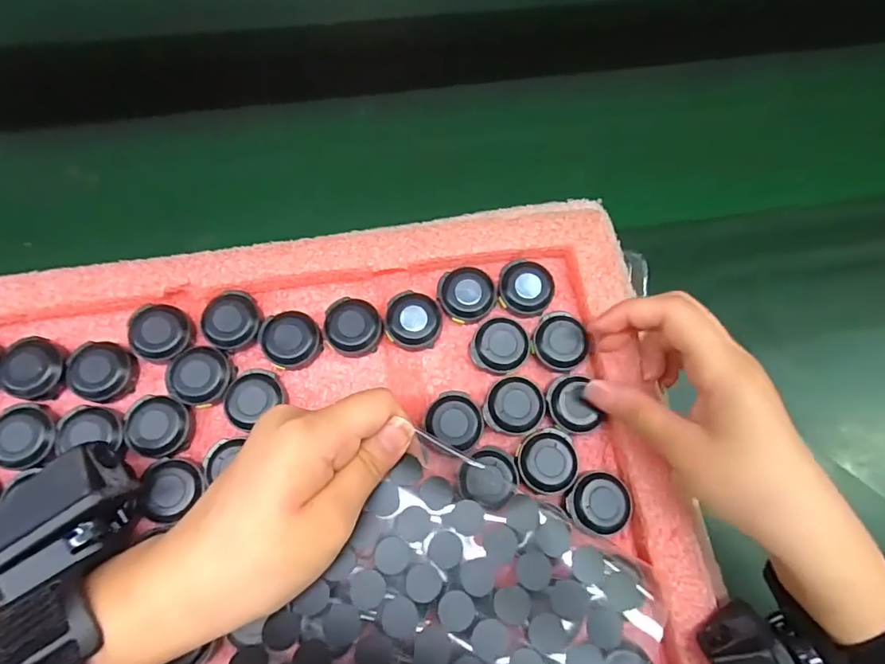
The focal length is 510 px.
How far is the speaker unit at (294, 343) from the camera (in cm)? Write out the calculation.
Edges: (259, 340), (322, 340)
Physical size ≈ 3.3 cm
Apparent size = 322 - 259 = 63 px
Distance from the camera = focal length × physical size / apparent size = 510 × 3.3 / 63 = 26.7 cm
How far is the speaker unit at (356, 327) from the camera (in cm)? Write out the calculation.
Edges: (323, 327), (382, 327)
Physical size ≈ 3.0 cm
Apparent size = 382 - 323 = 59 px
Distance from the camera = focal length × physical size / apparent size = 510 × 3.0 / 59 = 25.9 cm
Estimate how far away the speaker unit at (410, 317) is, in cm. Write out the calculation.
Edges: (413, 291), (413, 350)
Physical size ≈ 3.1 cm
Apparent size = 350 - 291 = 59 px
Distance from the camera = focal length × physical size / apparent size = 510 × 3.1 / 59 = 26.8 cm
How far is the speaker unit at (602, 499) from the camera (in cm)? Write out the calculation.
Edges: (564, 503), (631, 503)
Physical size ≈ 3.2 cm
Apparent size = 631 - 564 = 67 px
Distance from the camera = focal length × physical size / apparent size = 510 × 3.2 / 67 = 24.4 cm
